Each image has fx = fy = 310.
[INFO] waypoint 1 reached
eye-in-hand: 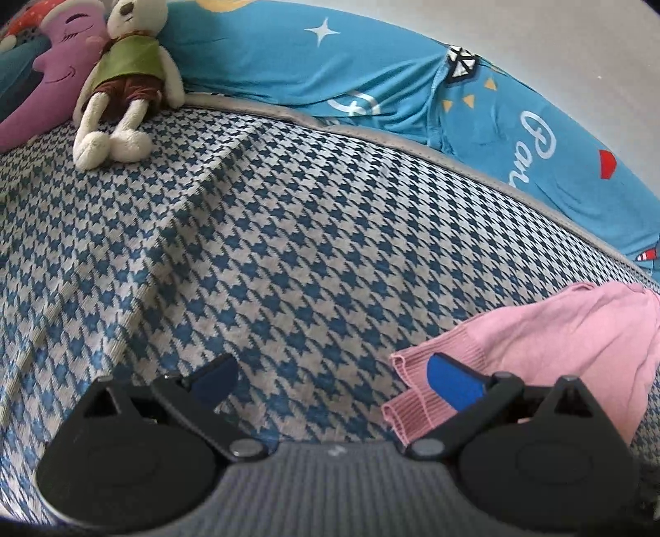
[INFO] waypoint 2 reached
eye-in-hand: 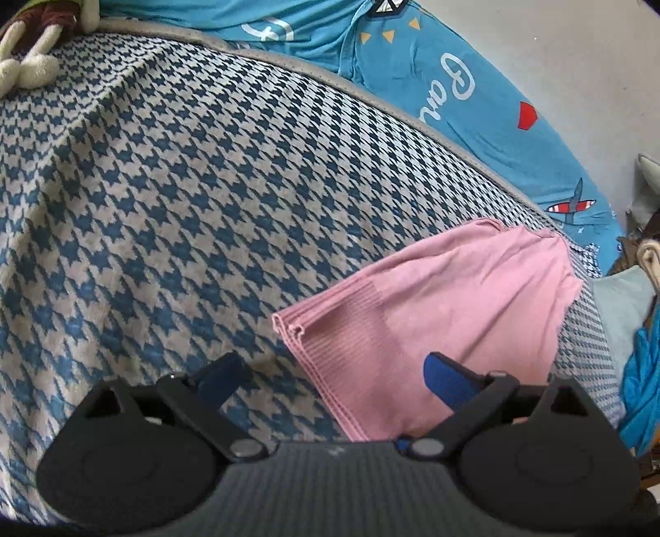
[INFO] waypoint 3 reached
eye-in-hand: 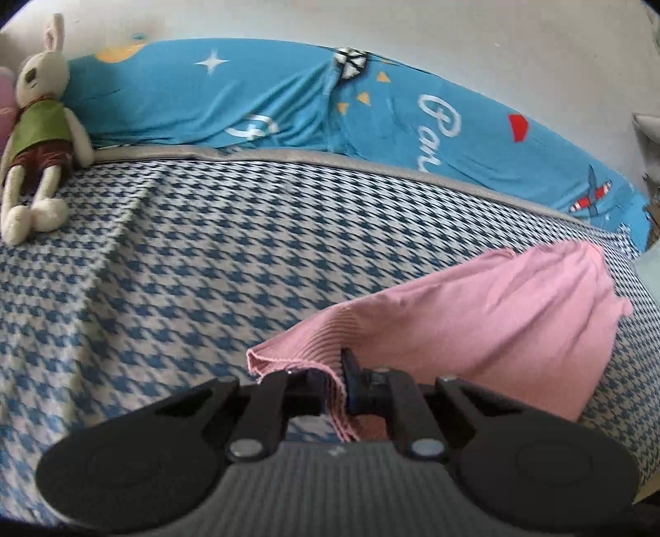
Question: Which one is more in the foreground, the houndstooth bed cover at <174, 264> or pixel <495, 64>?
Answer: houndstooth bed cover at <174, 264>

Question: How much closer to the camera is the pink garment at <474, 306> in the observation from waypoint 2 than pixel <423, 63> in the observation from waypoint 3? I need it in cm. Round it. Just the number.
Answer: 16

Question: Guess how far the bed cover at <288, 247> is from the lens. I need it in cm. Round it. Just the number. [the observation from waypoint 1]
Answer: 24

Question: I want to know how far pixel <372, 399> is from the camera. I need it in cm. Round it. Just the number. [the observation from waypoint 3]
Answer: 9

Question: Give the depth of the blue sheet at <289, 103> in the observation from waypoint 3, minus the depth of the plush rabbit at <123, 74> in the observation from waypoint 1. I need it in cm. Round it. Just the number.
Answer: 13

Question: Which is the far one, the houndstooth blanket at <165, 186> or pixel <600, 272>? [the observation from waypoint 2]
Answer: pixel <600, 272>

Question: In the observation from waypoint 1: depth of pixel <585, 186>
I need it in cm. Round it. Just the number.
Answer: 39

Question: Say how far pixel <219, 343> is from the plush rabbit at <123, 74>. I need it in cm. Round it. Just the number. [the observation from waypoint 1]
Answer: 37

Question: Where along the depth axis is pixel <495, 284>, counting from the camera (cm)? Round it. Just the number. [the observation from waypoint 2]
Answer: 29

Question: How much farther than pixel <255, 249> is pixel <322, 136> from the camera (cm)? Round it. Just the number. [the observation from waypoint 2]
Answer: 9

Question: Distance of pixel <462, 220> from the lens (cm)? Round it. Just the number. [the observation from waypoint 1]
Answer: 32

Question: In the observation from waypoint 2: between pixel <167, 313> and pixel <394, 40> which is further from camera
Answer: pixel <394, 40>

